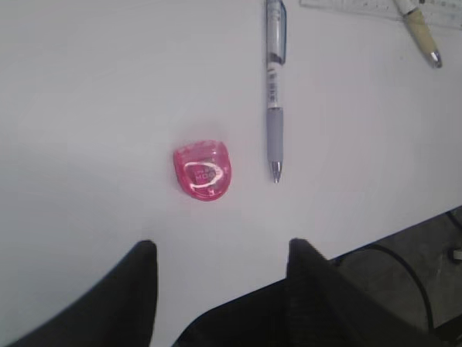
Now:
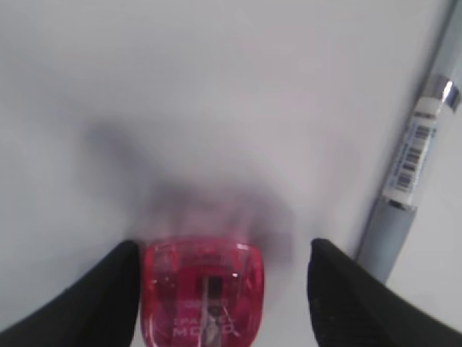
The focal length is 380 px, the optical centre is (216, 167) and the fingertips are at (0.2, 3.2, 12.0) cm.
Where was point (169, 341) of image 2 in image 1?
[195, 182]
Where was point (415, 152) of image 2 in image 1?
[272, 84]
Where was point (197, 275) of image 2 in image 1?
[199, 153]
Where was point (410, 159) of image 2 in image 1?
[271, 88]
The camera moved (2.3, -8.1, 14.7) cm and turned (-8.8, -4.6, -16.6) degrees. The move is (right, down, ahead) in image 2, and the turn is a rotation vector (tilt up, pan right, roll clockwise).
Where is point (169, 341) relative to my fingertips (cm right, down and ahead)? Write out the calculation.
In image 1: (195, 182)
Lens distortion: small
Corrected for the turn = (195, 182) rotated by (8.8, 4.6, 16.6) degrees = (230, 122)
Parallax in y = 122 - 341 = -219 px
Pixels from centre = 122 - 167 = -45 px
Depth = (focal length * move down - pixels from centre * move ahead) / parallax = (380 * (-8.1) - (-45) * 14.7) / (-219) = (-3078 - (-661.5)) / (-219) = -2416.5 / (-219) = 11.0 cm
Right of the camera = (x - centre x) * depth / focal length = (169 - 216) * 11.0 / 380 = -1.4 cm
Down from the camera = (y - centre y) * depth / focal length = (341 - 167) * 11.0 / 380 = 5.0 cm
Offset = (right, down, depth) - fingertips = (-1.4, 5.0, 11.0) - (0.2, 3.2, 12.0) = (-1.6, 1.8, -1.0) cm
Would the fingertips close on that exact spot? maybe
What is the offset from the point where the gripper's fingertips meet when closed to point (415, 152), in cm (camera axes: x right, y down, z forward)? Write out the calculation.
In image 1: (272, 84)
Lens distortion: small
Corrected for the turn = (272, 84) rotated by (8.8, 4.6, 16.6) degrees = (338, 45)
Parallax in y = 45 - 152 = -107 px
Pixels from centre = 45 - 167 = -122 px
Depth = (focal length * move down - pixels from centre * move ahead) / parallax = (380 * (-8.1) - (-122) * 14.7) / (-107) = (-3078 - (-1793.4)) / (-107) = -1284.6 / (-107) = 12.0 cm
Right of the camera = (x - centre x) * depth / focal length = (415 - 216) * 12.0 / 380 = 6.3 cm
Down from the camera = (y - centre y) * depth / focal length = (152 - 167) * 12.0 / 380 = -0.5 cm
Offset = (right, down, depth) - fingertips = (6.3, -0.5, 12.0) - (0.2, 3.2, 12.0) = (6.1, -3.7, 0.0) cm
Would the fingertips close on that exact spot? no
